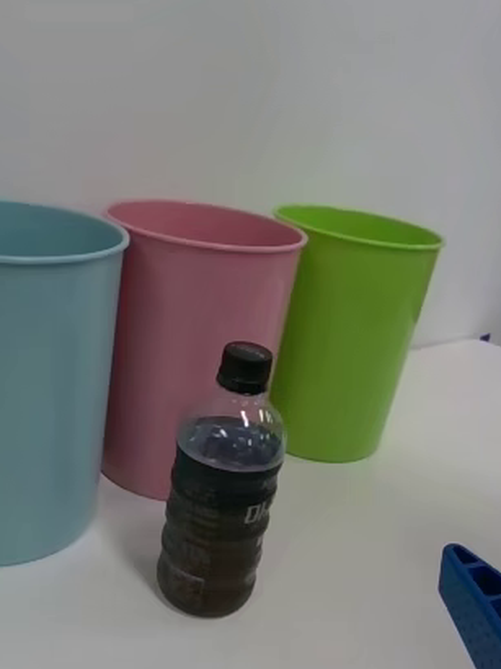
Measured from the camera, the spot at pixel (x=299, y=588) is 46 cm away.
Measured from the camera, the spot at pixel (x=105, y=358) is 43 cm away.
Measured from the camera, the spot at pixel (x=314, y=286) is 58 cm away.
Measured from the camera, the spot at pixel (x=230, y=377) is 37 cm away.
